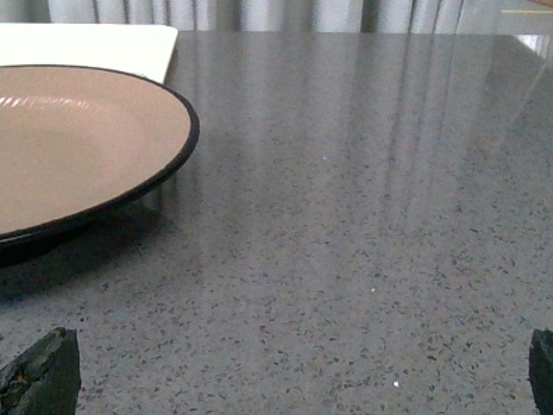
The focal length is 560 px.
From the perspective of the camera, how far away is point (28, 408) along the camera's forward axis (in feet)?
0.254

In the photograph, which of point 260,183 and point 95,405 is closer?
point 95,405

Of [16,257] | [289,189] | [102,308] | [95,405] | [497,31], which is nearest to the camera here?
[95,405]

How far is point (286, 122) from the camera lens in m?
0.442

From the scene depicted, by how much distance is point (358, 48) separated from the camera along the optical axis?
65.7cm

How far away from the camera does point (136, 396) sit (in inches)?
7.59

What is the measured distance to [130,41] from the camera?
0.614 meters

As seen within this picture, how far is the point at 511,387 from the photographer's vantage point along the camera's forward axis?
0.679 feet

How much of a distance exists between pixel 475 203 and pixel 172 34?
1.376ft

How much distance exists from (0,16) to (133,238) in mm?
546

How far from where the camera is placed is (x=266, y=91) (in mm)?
507

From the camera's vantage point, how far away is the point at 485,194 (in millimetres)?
344

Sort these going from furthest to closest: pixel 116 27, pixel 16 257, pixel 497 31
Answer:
pixel 497 31 > pixel 116 27 > pixel 16 257

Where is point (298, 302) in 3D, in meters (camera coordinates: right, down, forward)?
(0.009, 0.042, 0.244)

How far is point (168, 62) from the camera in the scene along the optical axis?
0.531m

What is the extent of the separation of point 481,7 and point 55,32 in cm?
53.4

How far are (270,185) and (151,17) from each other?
0.455 meters

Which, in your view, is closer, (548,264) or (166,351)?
(166,351)

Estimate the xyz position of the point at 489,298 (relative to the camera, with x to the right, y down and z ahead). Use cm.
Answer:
(9.5, 4.1, 25.4)

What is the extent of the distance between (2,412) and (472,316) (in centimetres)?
21.0

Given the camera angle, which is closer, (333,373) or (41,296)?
(333,373)

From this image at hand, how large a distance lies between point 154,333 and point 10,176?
0.435 ft

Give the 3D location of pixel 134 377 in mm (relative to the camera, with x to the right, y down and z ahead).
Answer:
(-52, 63, 201)
